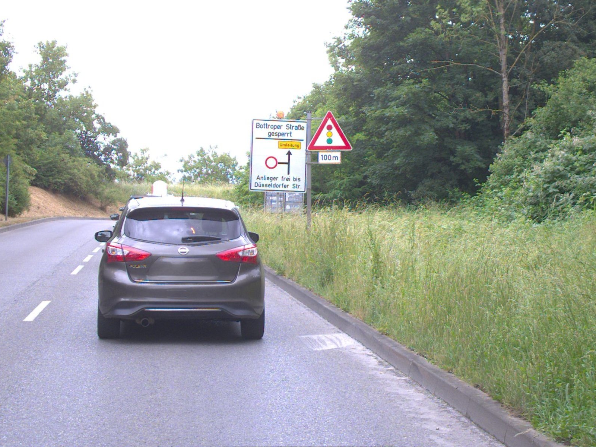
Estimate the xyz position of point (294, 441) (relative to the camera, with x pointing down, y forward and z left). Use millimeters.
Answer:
(1392, 8206, 19)

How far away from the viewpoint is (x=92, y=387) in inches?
402

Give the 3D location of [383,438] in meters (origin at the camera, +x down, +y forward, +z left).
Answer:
(1.39, 8.27, -0.55)

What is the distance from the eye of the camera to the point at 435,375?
10.3 metres

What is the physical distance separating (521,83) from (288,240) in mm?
19179

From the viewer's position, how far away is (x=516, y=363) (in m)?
8.67

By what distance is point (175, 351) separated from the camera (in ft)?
41.7

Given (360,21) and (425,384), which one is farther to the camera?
(360,21)

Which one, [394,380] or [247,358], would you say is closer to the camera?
[394,380]

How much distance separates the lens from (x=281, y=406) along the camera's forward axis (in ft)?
30.8

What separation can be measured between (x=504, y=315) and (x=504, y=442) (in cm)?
180

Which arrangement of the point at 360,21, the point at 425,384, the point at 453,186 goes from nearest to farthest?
the point at 425,384 < the point at 453,186 < the point at 360,21

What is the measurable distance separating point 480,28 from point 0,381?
1553 inches

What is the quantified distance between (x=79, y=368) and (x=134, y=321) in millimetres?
1677

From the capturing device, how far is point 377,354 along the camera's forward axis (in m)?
12.6

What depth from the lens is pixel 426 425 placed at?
8860 mm

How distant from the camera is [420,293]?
12.3 m

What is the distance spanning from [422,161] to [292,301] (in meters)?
24.1

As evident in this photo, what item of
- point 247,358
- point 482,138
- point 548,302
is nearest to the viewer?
point 548,302

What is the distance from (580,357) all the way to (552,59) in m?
36.3

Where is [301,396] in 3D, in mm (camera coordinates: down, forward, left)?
(1346, 10024, -26)

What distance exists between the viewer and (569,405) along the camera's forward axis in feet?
25.5

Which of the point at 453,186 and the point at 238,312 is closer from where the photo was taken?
the point at 238,312
